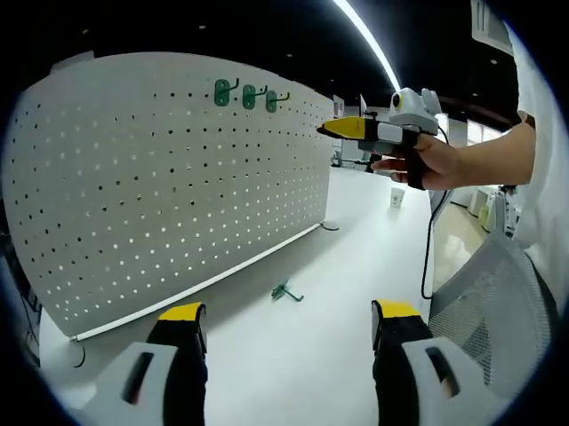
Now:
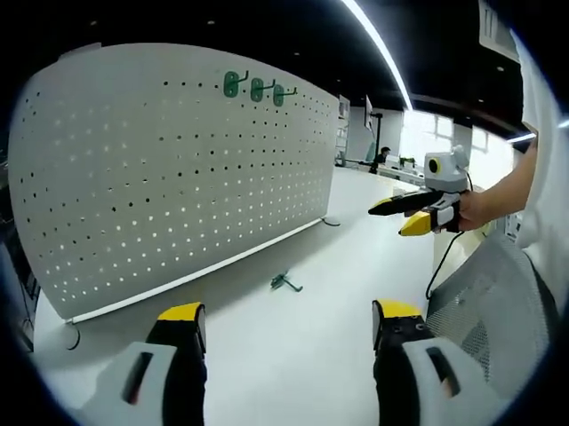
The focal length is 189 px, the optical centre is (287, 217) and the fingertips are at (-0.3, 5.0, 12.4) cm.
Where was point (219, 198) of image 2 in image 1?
[215, 210]
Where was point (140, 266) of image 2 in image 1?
[140, 283]
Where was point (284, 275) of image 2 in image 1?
[285, 285]
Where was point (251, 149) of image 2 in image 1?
[245, 159]
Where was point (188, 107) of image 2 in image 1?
[178, 119]
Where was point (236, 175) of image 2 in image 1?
[231, 186]
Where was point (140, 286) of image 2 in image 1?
[141, 302]
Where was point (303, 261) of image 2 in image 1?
[303, 269]
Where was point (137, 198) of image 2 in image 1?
[132, 215]
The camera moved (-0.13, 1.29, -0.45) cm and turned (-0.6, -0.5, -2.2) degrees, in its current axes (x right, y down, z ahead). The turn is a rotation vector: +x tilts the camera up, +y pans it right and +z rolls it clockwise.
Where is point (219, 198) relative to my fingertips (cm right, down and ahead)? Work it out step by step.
Same point in image 1: (215, 210)
Lens distortion: small
Corrected for the turn = (215, 210) rotated by (0.6, 0.5, 2.2) degrees = (217, 205)
Shift in y = 205 - 198 = 7 px, too small to triangulate
Depth by eye ≈ 28.7 cm
Right of the camera ≈ -11.0 cm
Down from the camera ≈ -3.0 cm
Offset = (right, down, depth) - fingertips = (-11.0, -3.0, 28.7) - (-0.3, 5.0, 12.4) = (-10.7, -8.0, 16.3) cm
Is that point where the fingertips would close? no
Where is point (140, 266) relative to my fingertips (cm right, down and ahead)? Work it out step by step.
Same point in image 1: (140, 283)
Lens distortion: too large to triangulate
Depth by eye ≈ 20.8 cm
Right of the camera ≈ -21.6 cm
Down from the camera ≈ 7.3 cm
Offset = (right, down, depth) - fingertips = (-21.6, 7.3, 20.8) - (-0.3, 5.0, 12.4) = (-21.3, 2.3, 8.4) cm
Is that point where the fingertips would close? no
